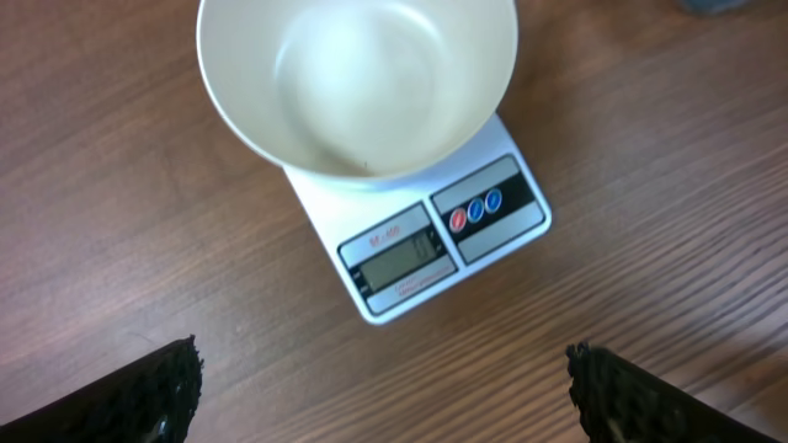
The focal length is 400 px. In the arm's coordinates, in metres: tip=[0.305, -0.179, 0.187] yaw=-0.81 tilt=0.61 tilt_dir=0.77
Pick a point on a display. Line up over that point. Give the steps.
Display: pixel (411, 254)
Spot straight below the gripper: (393, 312)
Error right in the image ≈ 0.012 m
Error up in the image ≈ 0.040 m
Image right, in the arm's axes = (cos(yaw), sin(yaw)) = (cos(-0.81), sin(-0.81)) = (0.689, -0.724)
Image up, in the arm's axes = (-sin(yaw), cos(yaw)) = (0.724, 0.689)
Move = error right × image right + error up × image up = 0.012 × (0.689, -0.724) + 0.040 × (0.724, 0.689) = (0.037, 0.019) m
Goal = tip + move = (0.305, -0.179) + (0.037, 0.019) = (0.342, -0.160) m
Distance to move = √(0.037² + 0.019²) = 0.042 m
Lined up before moving (within 0.02 m)? 0.042 ≥ 0.02, so no
